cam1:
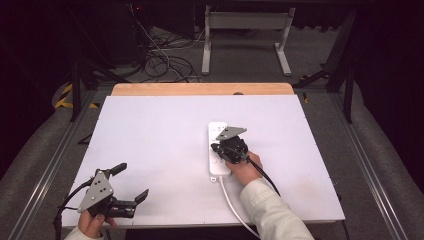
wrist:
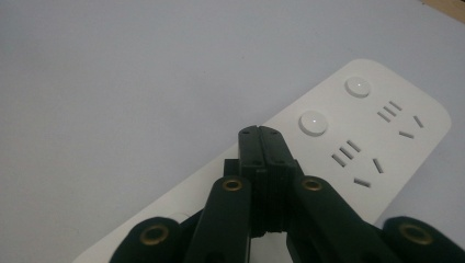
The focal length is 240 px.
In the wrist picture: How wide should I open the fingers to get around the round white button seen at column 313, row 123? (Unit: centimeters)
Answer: 1.5
